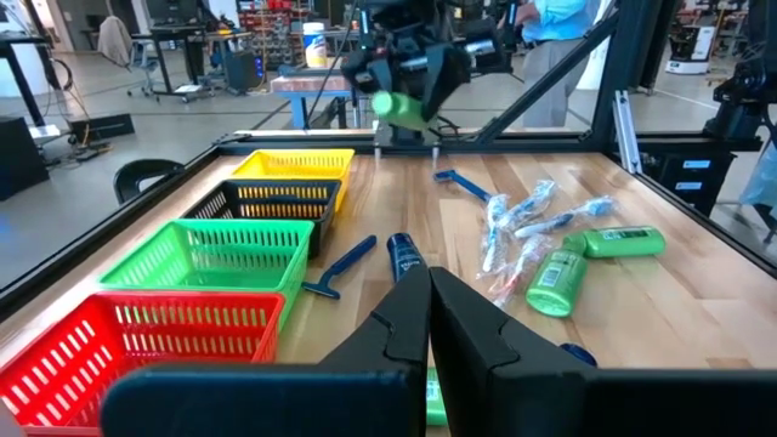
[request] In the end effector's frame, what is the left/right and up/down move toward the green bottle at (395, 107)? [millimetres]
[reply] 7 to the left / 29 up
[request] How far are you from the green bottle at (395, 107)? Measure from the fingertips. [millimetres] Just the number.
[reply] 317
